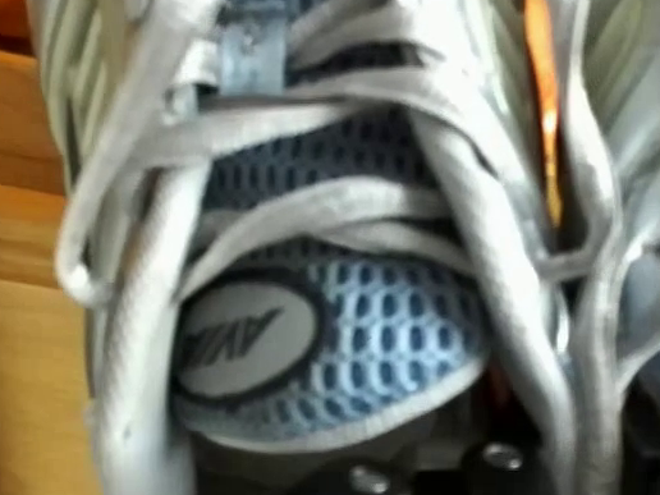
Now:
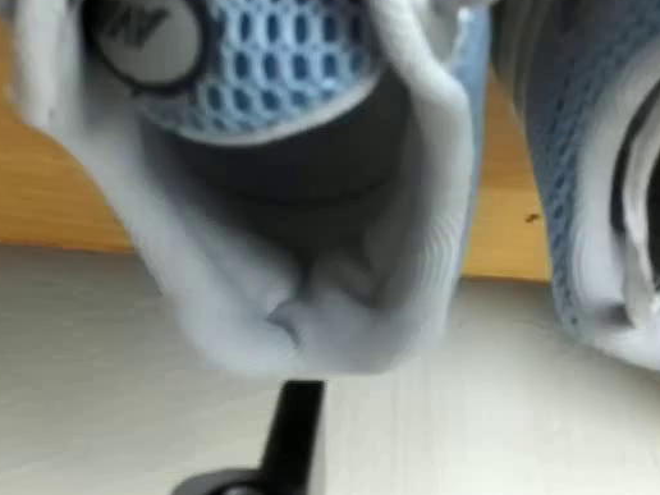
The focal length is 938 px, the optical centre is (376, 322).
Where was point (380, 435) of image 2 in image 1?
out of view
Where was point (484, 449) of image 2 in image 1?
out of view
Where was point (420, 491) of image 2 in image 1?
out of view
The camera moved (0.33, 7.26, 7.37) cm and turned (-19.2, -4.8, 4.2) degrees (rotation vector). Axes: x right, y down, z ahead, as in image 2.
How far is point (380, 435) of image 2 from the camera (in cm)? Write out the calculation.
Match in image 1: out of view, so can't triangulate
Estimated depth ≈ 33.1 cm
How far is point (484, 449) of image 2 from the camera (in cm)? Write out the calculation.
Match in image 1: out of view, so can't triangulate
Estimated depth ≈ 33.2 cm
